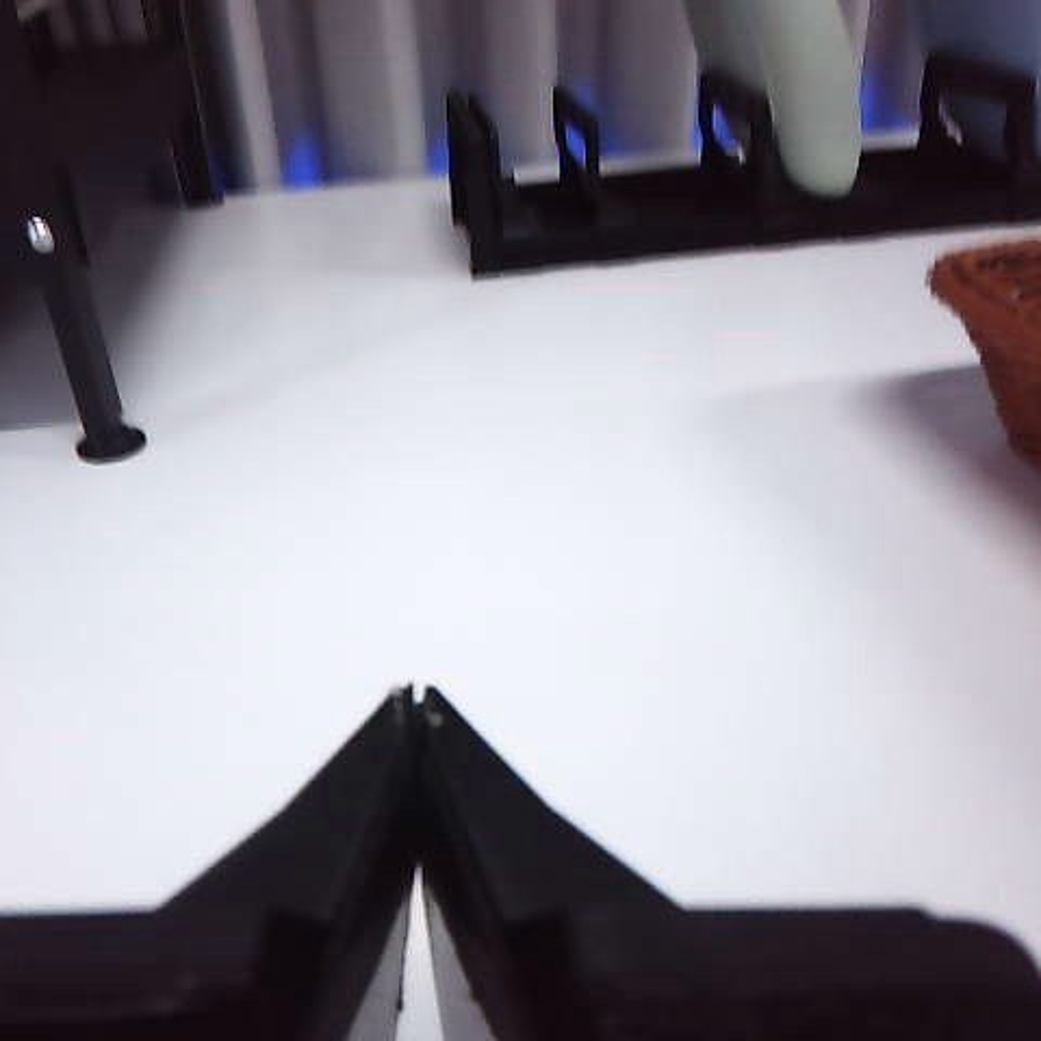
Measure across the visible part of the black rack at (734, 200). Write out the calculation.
Real size: about 7.7 cm
Edges: (764, 98), (775, 243)
Size in pixels = sqrt((775 - 764)^2 + (243 - 98)^2) = 145 px
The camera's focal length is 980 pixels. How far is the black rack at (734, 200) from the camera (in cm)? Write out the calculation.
Depth = focal length * real size / size in pixels = 980 * 7.7 / 145 = 52.0 cm
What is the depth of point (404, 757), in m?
0.11
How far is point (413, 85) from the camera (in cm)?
71.8
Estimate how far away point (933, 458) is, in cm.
36.9
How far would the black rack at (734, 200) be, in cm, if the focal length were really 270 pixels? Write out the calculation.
Depth = focal length * real size / size in pixels = 270 * 7.7 / 145 = 14.3 cm
